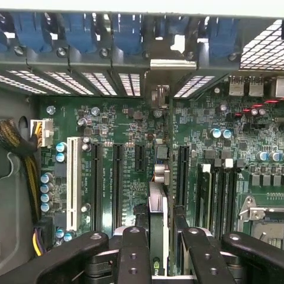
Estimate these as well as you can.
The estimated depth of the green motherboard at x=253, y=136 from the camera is 0.221 m.
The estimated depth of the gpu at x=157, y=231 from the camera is 0.128 m.
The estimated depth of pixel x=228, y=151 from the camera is 0.217 m.
